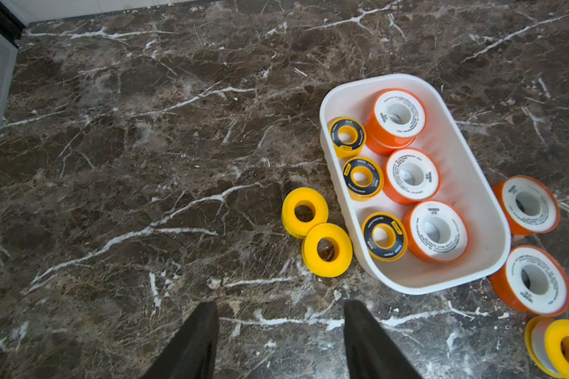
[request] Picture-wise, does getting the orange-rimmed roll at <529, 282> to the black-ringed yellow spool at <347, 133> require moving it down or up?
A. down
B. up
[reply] B
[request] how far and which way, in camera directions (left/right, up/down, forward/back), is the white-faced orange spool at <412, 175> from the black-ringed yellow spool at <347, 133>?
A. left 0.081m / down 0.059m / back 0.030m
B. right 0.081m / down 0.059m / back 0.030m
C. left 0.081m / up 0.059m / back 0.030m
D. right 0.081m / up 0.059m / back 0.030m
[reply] B
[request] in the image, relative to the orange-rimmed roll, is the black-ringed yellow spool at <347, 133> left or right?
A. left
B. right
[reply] A
